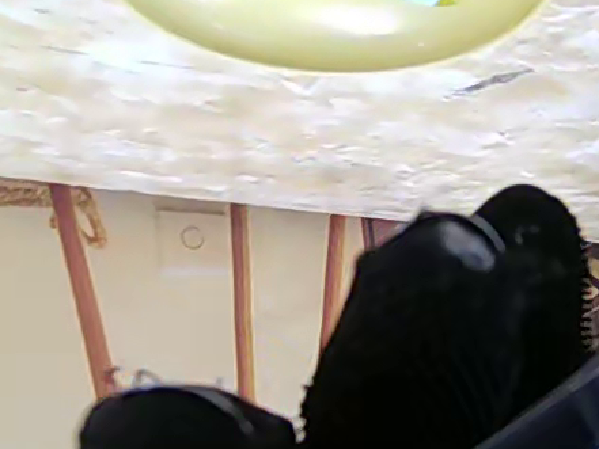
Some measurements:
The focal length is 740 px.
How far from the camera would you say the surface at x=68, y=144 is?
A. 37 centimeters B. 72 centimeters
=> A.
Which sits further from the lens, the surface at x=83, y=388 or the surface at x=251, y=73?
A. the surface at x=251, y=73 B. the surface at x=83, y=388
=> B.
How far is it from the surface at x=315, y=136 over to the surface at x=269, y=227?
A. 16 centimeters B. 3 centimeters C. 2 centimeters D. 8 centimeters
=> A.
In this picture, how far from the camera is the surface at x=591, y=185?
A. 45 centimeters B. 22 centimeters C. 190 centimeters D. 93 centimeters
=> A.
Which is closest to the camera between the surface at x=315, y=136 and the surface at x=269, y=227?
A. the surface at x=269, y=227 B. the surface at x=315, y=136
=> B.
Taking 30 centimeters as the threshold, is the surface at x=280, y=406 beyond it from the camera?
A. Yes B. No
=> A.
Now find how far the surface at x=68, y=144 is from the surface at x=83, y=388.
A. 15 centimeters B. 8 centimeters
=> A.
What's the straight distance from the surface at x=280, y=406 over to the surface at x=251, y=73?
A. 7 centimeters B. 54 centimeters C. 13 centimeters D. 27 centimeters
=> D.
